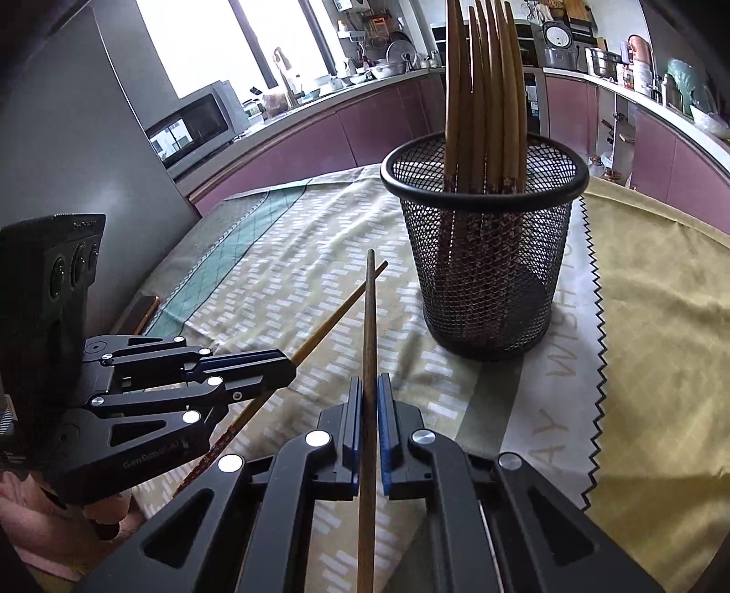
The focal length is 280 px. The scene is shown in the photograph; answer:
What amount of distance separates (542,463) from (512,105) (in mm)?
169

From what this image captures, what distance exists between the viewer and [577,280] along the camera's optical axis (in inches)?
5.86

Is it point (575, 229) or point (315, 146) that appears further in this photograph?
point (315, 146)

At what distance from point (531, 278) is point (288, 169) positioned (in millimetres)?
909

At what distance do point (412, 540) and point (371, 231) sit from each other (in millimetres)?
234

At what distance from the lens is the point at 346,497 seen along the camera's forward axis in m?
0.067

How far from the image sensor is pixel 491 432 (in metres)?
0.115

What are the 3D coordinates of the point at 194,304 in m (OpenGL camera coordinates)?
(-0.188, 0.012, -0.269)

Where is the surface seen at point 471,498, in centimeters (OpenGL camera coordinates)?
(2.5, -4.4, -5.3)

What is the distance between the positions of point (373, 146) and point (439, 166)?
4.301ft

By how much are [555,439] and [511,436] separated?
0.91 inches

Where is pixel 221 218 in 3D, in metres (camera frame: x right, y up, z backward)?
(-0.250, 0.169, -0.423)

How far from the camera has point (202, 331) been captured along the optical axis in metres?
0.232

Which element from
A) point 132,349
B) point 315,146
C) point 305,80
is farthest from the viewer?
point 305,80

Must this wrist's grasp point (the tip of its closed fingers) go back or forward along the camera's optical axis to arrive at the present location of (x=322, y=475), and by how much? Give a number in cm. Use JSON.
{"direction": "back", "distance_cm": 6.1}

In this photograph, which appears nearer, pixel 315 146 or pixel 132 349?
pixel 132 349

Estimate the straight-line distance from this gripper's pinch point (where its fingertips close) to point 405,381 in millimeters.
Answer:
28

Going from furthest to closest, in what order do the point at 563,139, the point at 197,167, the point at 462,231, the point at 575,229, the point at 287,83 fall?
the point at 563,139 > the point at 287,83 > the point at 197,167 > the point at 575,229 > the point at 462,231

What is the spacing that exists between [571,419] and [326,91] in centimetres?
204.9

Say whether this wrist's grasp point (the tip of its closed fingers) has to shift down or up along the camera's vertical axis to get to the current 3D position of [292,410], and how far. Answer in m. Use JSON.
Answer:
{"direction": "down", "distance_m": 0.020}

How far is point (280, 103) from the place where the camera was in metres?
1.145

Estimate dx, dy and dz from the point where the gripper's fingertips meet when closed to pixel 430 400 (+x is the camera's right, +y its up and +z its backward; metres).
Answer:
(0.033, -0.007, -0.007)

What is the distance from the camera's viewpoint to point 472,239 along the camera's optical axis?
8.8cm

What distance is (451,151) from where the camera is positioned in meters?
0.117

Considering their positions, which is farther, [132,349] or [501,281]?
[132,349]

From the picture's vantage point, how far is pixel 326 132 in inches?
35.72

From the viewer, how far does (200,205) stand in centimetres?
58.5
